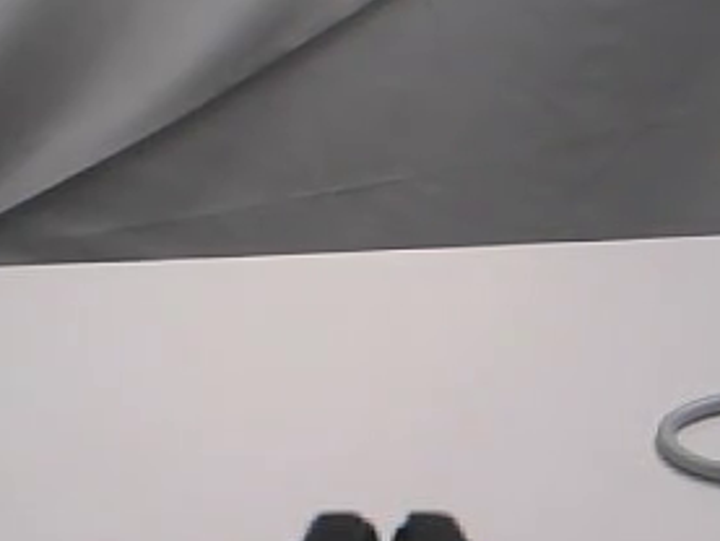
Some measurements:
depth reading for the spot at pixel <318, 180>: 1178 mm
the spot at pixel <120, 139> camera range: 1184 mm
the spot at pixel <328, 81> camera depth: 1134 mm
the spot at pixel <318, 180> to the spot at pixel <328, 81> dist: 95 mm
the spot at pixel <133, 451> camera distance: 555 mm
